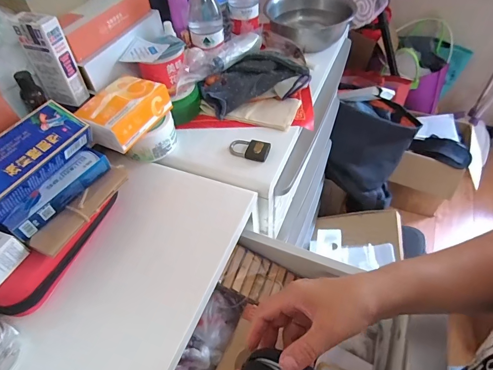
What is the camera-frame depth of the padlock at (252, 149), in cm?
54.9
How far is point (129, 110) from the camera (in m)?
0.471
